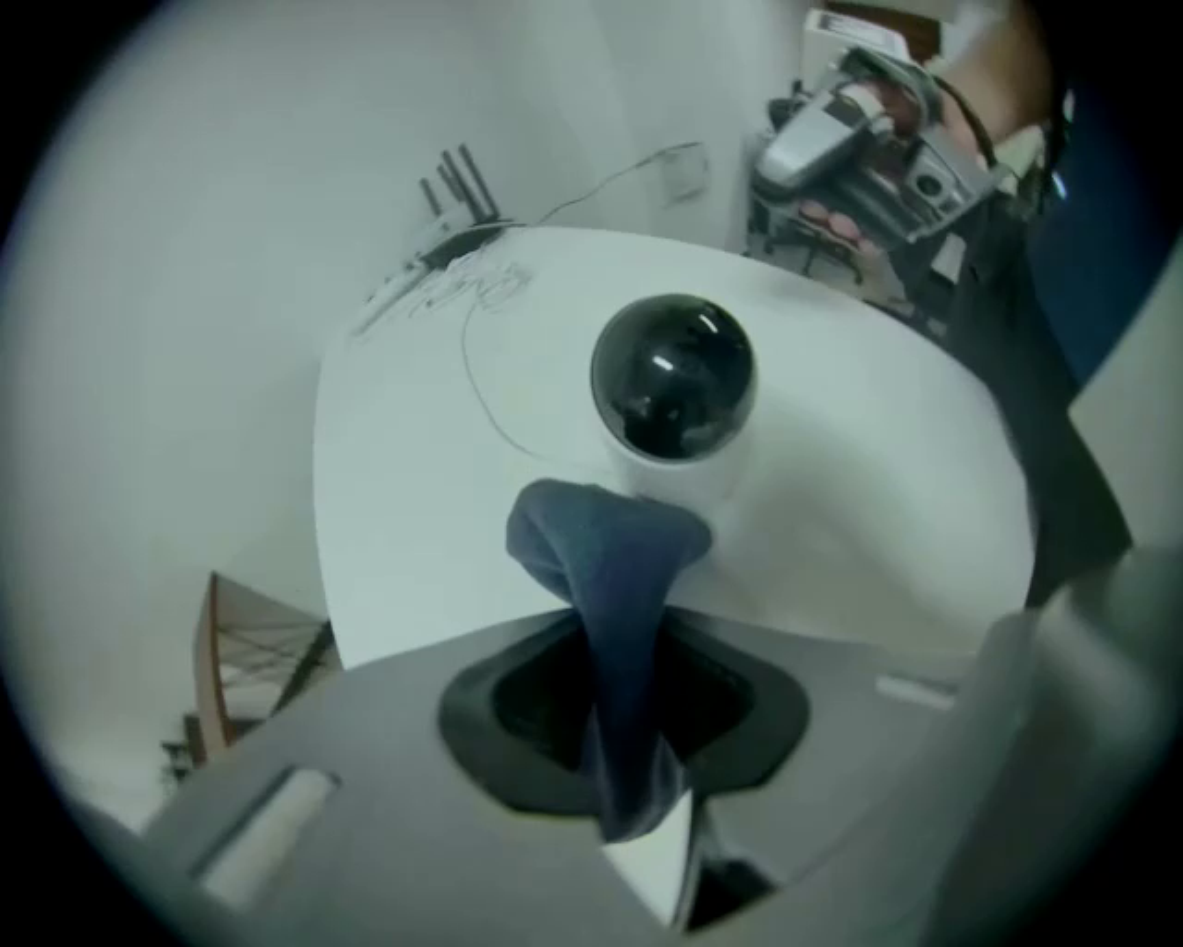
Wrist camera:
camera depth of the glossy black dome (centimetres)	8
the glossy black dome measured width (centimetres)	5
